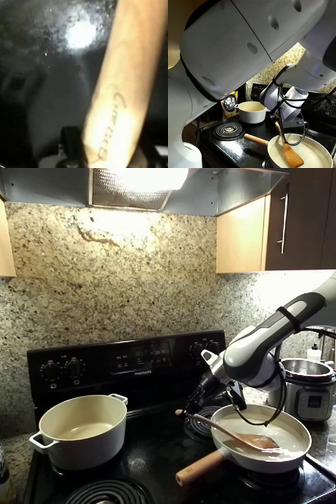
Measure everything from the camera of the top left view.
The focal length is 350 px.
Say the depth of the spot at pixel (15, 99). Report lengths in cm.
30.4 cm
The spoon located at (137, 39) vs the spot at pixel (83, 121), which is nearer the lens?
The spoon located at (137, 39)
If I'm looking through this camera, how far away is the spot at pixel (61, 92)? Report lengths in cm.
30.3 cm
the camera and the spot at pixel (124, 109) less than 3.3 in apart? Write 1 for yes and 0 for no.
0
